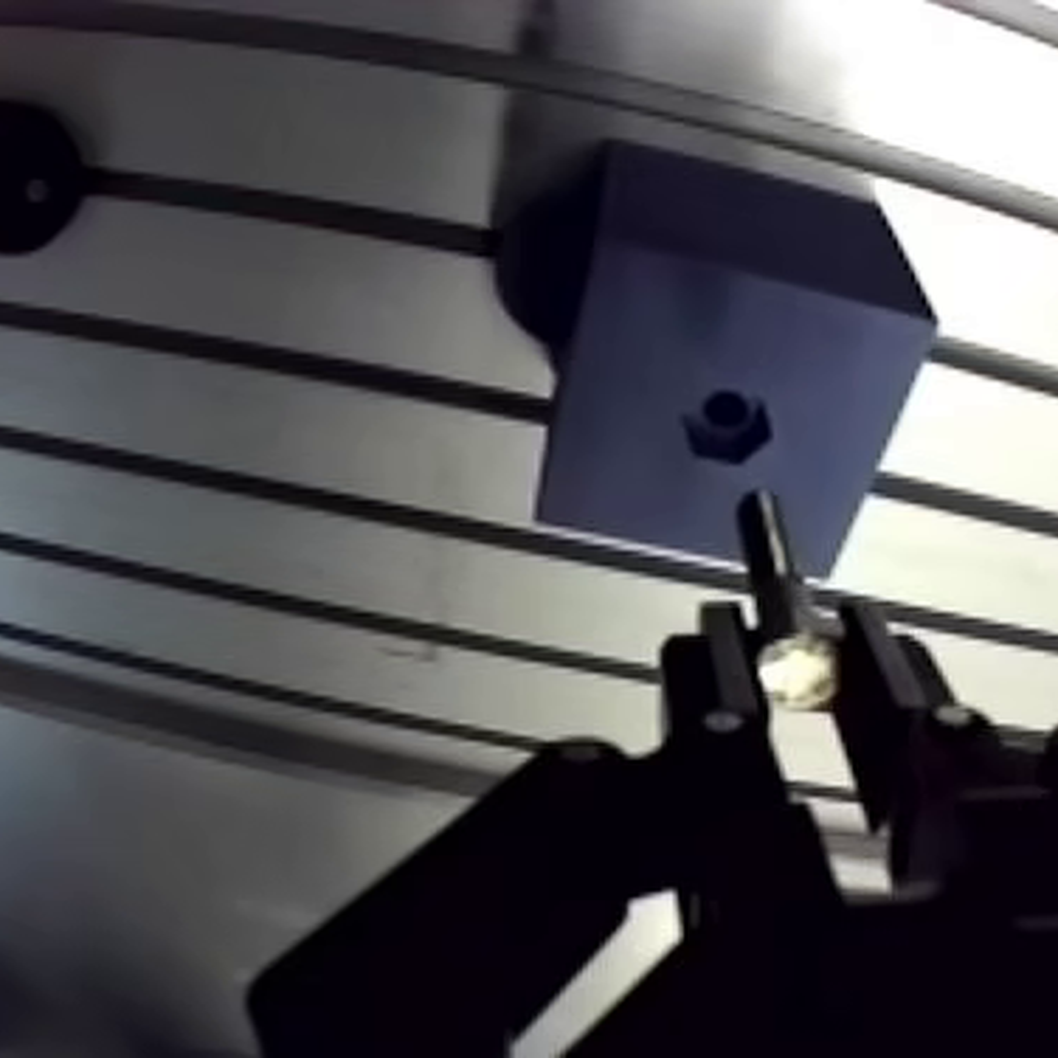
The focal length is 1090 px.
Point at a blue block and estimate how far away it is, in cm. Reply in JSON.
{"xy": [651, 313], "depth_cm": 22.2}
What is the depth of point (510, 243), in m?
0.276
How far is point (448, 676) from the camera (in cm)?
39.2
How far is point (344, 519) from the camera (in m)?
0.349
